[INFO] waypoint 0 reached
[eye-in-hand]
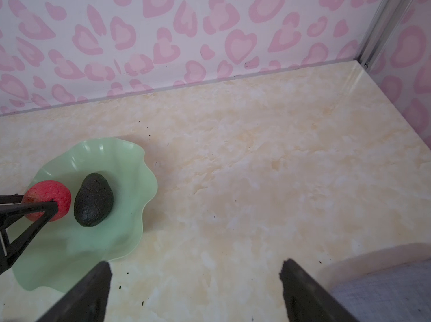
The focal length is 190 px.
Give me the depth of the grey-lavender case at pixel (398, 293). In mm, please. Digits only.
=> 223
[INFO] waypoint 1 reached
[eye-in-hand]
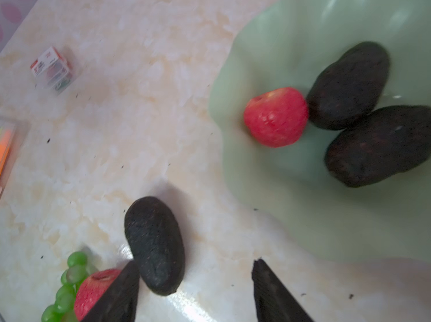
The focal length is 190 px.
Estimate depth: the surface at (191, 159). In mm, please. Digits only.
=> 237
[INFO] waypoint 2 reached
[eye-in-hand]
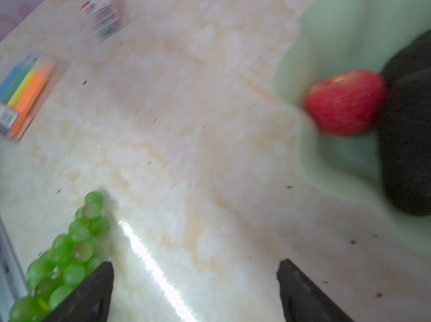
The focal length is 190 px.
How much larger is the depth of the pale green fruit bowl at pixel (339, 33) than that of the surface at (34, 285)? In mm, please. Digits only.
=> 52
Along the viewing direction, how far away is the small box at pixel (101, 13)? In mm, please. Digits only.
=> 278
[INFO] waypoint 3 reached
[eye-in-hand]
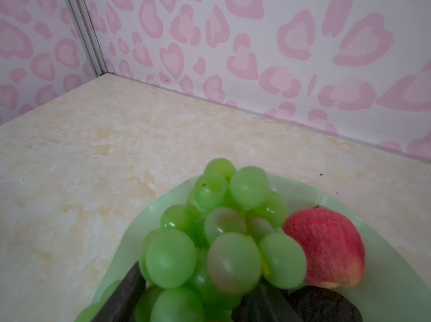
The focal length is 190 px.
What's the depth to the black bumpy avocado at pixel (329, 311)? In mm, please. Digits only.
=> 142
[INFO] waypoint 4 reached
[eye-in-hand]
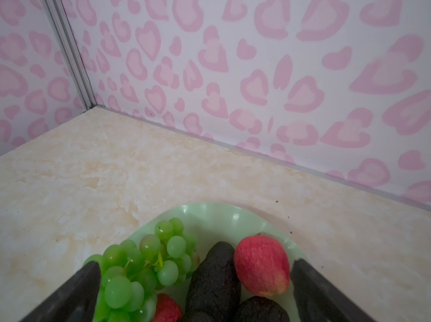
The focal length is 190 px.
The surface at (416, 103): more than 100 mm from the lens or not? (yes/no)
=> yes
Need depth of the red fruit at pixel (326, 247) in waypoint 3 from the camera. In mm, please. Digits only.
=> 148
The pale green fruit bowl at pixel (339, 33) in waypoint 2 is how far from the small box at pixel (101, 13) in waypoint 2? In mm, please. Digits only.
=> 319
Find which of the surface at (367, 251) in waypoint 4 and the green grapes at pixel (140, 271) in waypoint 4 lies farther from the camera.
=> surface at (367, 251) in waypoint 4
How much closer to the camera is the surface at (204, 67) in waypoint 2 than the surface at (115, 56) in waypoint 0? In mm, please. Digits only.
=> 187
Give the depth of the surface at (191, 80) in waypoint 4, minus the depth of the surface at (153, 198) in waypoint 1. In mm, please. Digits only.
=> 240
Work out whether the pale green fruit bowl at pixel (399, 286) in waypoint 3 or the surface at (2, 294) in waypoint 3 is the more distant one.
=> surface at (2, 294) in waypoint 3
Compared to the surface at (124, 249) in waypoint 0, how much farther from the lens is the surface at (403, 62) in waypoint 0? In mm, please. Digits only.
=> 200
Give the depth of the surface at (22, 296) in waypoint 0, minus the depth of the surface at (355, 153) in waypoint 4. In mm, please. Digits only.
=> -125
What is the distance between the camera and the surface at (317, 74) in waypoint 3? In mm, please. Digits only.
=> 344
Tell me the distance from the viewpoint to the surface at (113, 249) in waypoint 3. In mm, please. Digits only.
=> 209
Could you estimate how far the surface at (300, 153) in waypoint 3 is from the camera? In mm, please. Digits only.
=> 322
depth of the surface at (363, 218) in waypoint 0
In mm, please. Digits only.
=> 300
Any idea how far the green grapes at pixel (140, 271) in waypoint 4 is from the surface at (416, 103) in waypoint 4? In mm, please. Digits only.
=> 418
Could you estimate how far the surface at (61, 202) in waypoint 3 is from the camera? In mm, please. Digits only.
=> 247
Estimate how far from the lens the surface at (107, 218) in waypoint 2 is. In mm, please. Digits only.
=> 218
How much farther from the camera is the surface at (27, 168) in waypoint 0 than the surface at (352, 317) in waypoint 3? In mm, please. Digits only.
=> 243
